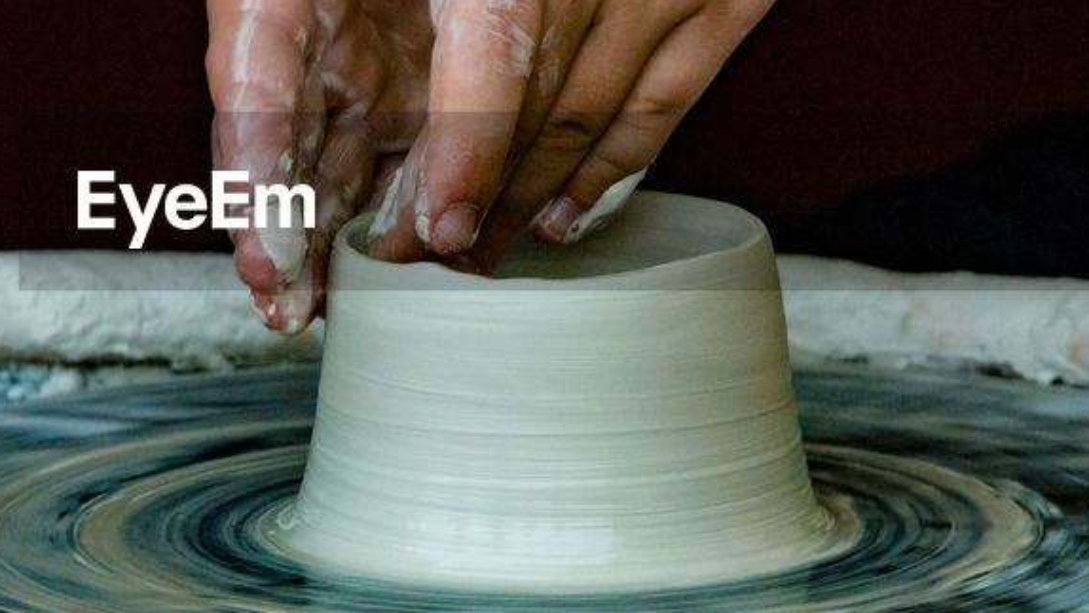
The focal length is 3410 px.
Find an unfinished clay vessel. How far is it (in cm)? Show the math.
Location: (564, 412)
Endpoints: (312, 446), (792, 388)
Size in pixels = sqrt((792 - 312)^2 + (446 - 388)^2) = 483 px
Physical size ≈ 9.3 cm
Distance = focal length * physical size / size in pixels = 3410 * 9.3 / 483 = 65.7 cm
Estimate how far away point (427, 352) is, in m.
0.660
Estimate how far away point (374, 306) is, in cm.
66.6
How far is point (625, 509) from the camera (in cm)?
65.4
